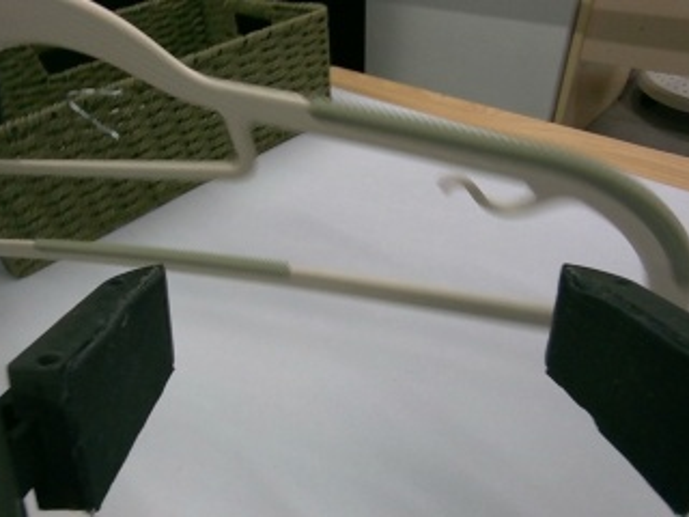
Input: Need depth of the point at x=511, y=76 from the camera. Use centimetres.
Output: It's 149.0 cm away.
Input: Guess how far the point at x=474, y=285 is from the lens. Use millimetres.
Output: 337 mm or so.
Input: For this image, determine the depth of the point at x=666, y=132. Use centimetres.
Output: 161.9 cm.
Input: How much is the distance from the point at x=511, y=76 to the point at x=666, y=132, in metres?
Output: Just about 0.589 m.
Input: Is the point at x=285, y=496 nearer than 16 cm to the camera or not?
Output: no
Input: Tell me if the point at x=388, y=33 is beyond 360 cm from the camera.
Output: no
